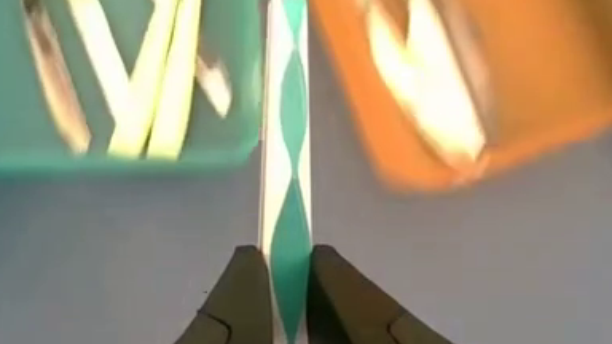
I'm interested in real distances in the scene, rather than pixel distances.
### Distance from point x=478, y=217 to point x=504, y=112?
0.068 metres.

### What's the spatial distance between point x=300, y=226 and point x=572, y=102?
0.305 metres.

### In this photo, does point x=381, y=233 lie less than 0.7 metres from the point the shot was taken from? Answer yes or no.
Yes.

### Which is nearer to us in this shot, point x=391, y=113 or point x=478, y=217?
Point x=391, y=113.

### Which one is more distant from the lens: point x=572, y=102 or point x=300, y=226?
Point x=572, y=102.

### How long would a straight line from point x=381, y=233 to point x=609, y=51 be?
0.189 metres.

### How far from the camera would you say point x=504, y=112 is?
0.341 metres.

